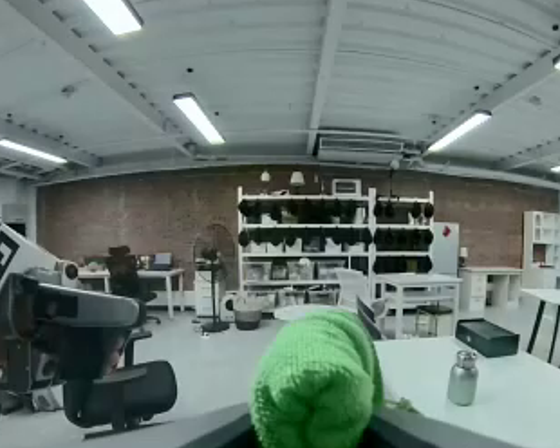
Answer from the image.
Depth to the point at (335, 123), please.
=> Close to 3.89 m.
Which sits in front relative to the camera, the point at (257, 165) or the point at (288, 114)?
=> The point at (288, 114) is the nearer one.
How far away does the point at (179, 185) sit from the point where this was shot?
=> The camera is 4.84 m from the point at (179, 185).
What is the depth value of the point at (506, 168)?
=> Estimated at 4.26 m.
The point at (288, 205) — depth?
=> It's about 4.13 m away.
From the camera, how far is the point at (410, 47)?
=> It's about 2.13 m away.
